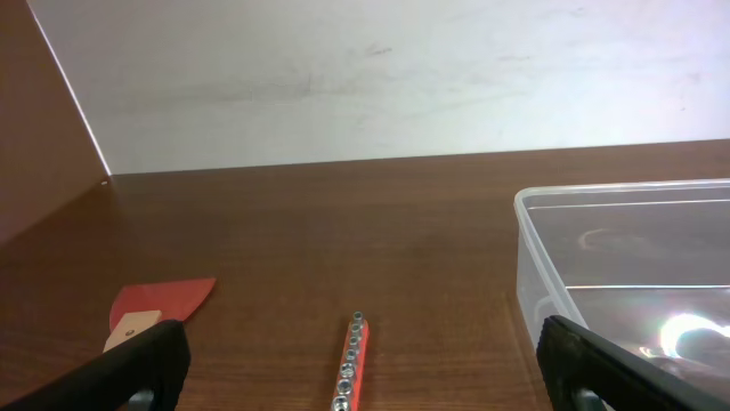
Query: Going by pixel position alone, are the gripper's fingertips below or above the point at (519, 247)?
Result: below
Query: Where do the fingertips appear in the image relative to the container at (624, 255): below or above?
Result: below
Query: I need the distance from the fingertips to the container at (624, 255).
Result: 315 mm
